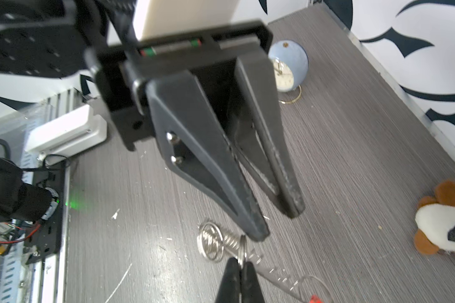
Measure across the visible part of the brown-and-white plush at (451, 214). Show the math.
Actual size ≈ 9.6 cm
Opposite edges: (449, 251), (453, 181)
Size in the image = √((453 − 449)² + (251 − 181)²) = 70 px
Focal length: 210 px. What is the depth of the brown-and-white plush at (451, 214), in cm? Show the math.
Distance = focal length × actual size ÷ size in the image = 210 × 9.6 ÷ 70 = 28.8 cm
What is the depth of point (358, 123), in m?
0.412
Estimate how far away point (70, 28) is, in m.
0.135
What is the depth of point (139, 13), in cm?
8.9
